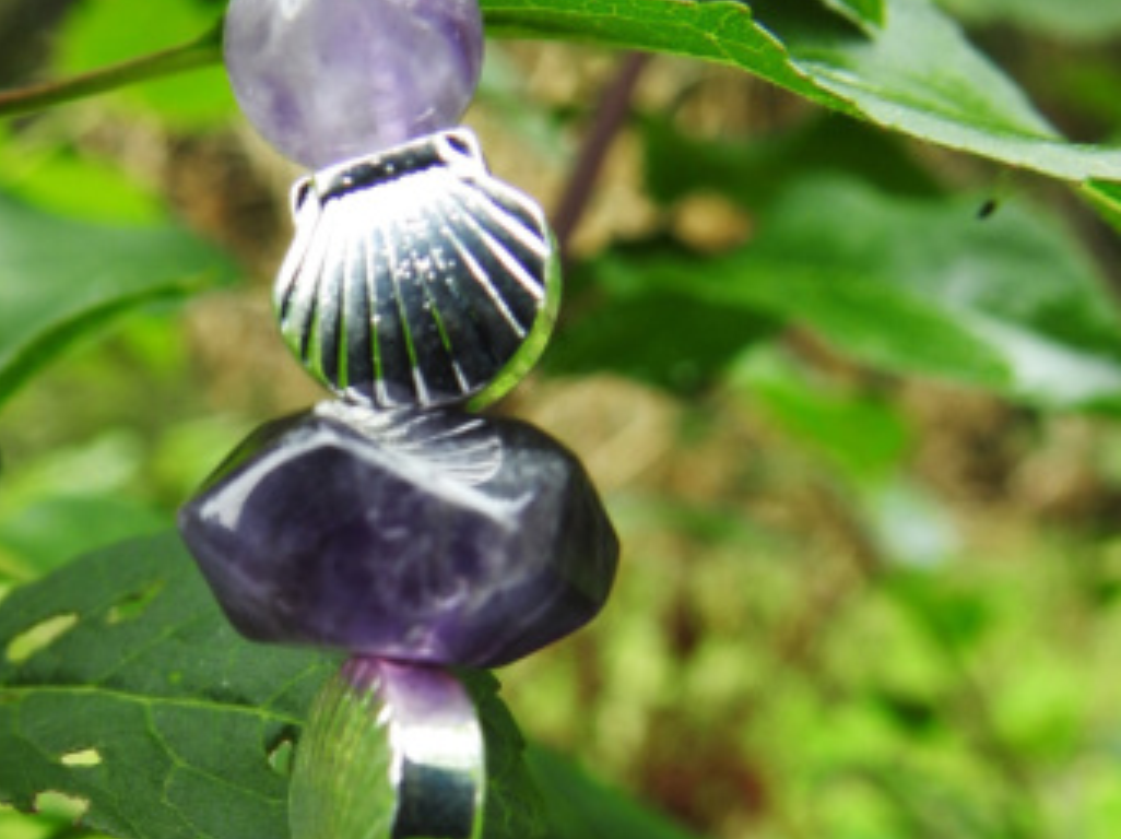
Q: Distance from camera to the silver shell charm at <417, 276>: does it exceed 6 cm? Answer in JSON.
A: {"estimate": true}
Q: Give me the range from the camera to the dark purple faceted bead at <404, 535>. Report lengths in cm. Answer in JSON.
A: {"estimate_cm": 7.9}
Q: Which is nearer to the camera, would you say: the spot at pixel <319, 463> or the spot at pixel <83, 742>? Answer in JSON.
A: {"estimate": "spot at pixel <319, 463>"}
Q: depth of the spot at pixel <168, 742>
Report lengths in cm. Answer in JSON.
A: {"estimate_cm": 9.8}
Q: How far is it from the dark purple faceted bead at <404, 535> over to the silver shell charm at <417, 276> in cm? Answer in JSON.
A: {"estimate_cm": 0.7}
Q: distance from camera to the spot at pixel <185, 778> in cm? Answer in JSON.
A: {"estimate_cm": 9.6}
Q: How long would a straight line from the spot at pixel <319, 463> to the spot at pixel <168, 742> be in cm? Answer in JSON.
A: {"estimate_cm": 2.1}
